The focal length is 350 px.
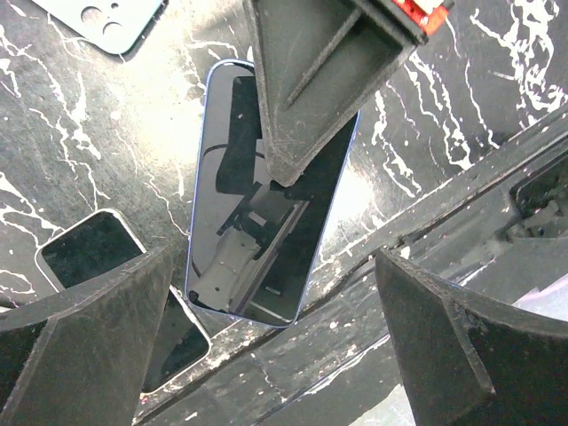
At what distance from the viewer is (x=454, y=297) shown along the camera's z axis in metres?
0.092

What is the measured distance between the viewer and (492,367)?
0.071 meters

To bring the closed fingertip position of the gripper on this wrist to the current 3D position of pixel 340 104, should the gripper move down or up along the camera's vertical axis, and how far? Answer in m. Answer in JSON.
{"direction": "up", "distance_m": 0.064}

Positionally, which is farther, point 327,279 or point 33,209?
point 327,279

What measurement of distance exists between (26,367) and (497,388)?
0.091 m

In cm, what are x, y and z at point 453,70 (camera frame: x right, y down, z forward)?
(16.3, -13.5, 32.0)

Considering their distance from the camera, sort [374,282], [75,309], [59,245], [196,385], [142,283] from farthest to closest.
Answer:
[374,282]
[196,385]
[59,245]
[142,283]
[75,309]

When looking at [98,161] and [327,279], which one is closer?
[98,161]

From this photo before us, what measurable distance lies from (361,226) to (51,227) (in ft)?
0.844

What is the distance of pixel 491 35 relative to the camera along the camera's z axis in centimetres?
32.4

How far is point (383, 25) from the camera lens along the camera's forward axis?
11.8 centimetres

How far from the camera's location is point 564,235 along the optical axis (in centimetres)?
36.0

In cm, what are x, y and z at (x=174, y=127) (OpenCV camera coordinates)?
(-8.2, -7.1, 27.7)

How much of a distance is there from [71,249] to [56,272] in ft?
0.069

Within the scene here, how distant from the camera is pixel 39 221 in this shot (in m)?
0.264

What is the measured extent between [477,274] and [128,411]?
0.342m

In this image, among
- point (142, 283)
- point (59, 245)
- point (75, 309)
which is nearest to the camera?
point (75, 309)

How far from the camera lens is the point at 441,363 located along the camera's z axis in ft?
0.302

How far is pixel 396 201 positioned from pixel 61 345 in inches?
11.66

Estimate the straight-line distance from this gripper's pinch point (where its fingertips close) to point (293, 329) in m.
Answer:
0.191

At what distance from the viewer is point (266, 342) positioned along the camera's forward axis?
316 millimetres

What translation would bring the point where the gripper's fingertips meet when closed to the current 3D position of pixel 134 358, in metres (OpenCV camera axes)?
(-0.045, 0.028, -0.037)

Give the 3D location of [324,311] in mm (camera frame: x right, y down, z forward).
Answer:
(44, 89, 323)

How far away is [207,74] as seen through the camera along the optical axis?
0.279 metres

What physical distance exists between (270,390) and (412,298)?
253mm

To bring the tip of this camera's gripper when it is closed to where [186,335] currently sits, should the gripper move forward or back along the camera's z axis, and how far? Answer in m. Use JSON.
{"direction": "forward", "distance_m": 0.137}

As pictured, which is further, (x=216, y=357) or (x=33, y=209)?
(x=216, y=357)
